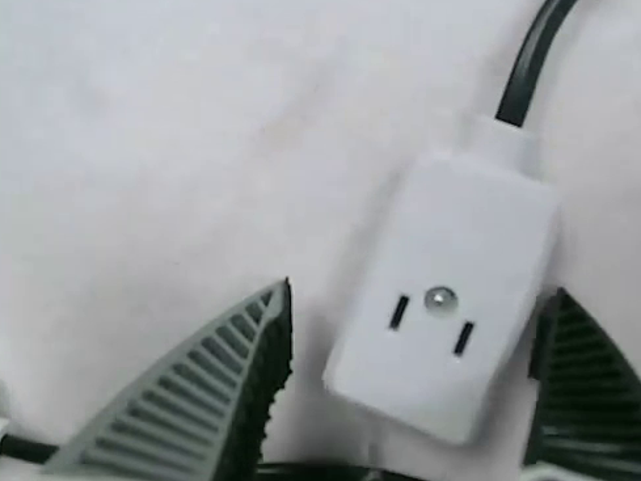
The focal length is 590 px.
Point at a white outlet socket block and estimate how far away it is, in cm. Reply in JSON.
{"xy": [445, 303], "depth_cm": 10.4}
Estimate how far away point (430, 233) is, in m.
0.106
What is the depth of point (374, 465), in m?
0.131
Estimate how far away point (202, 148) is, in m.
0.129
